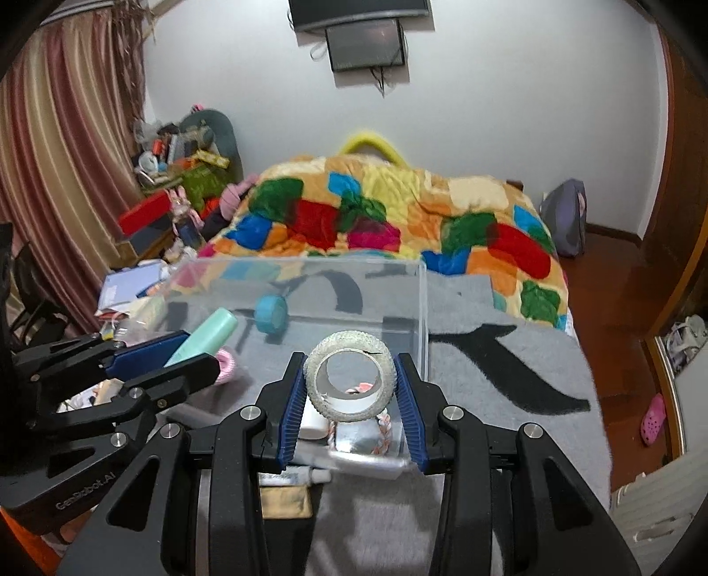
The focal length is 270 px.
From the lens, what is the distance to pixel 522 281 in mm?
468

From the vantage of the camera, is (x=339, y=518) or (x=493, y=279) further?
(x=493, y=279)

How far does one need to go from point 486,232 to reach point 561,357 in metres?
0.427

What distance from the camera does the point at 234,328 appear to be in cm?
14.1

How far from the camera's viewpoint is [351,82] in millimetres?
1184

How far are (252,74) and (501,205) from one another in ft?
5.244

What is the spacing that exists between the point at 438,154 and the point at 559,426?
5.185 ft

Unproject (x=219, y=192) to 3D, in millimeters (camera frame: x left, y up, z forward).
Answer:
(815, 648, 1529)

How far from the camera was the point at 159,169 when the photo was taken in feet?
4.510

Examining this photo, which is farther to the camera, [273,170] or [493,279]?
[273,170]

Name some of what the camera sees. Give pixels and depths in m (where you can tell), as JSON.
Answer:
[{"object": "white tape roll", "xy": [351, 379], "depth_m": 0.226}, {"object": "tan block", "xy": [283, 501], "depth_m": 0.143}, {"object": "white tube", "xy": [294, 476], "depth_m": 0.155}, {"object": "grey blanket", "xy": [487, 368], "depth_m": 0.213}, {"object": "colourful quilt", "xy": [398, 222], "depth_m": 0.717}, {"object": "white bottle", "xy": [315, 417]}]

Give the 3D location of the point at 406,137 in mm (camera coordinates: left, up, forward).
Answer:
(-340, 900, 1361)

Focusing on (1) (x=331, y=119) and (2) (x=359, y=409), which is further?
(1) (x=331, y=119)

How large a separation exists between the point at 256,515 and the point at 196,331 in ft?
0.380

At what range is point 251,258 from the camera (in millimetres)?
249

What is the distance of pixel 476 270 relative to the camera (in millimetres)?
485

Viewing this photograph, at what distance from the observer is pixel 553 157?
1142 millimetres

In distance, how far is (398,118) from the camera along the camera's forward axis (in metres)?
1.292
